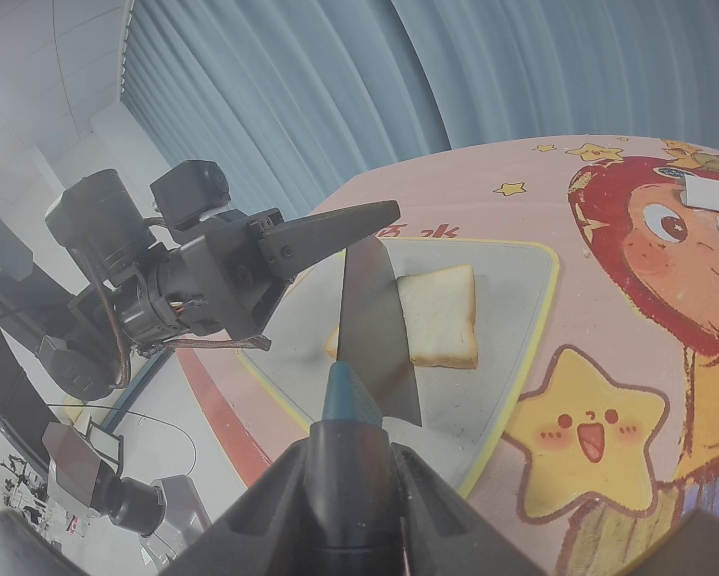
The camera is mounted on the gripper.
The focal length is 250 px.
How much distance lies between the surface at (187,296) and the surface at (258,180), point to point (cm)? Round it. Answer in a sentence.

Between the surface at (187,296) and the surface at (258,180), the distance is 195 cm.

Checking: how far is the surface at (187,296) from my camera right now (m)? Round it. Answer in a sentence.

From the lens, the surface at (187,296) is about 0.12 m away.

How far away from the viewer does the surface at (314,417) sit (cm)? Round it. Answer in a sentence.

Seen from the camera, the surface at (314,417) lies at a depth of 15 cm.

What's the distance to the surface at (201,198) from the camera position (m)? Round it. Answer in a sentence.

Measured from the camera, the surface at (201,198) is 0.12 m away.

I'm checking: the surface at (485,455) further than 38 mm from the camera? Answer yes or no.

yes

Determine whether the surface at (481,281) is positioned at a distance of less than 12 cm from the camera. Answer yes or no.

no

